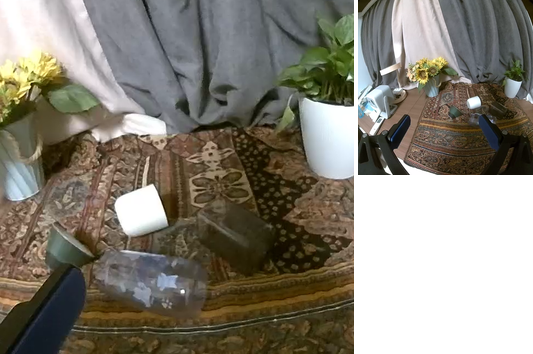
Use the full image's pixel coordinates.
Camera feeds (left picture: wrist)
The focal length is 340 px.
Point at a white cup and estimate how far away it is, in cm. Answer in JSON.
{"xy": [141, 211], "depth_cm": 46.6}
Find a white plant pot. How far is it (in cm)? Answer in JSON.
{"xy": [338, 140], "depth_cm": 52.9}
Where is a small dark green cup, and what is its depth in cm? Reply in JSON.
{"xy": [68, 247], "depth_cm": 40.4}
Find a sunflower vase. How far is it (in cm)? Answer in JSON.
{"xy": [17, 164], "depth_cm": 54.9}
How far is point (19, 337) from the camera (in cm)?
6.6
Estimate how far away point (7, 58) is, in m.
0.58
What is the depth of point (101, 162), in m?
0.69
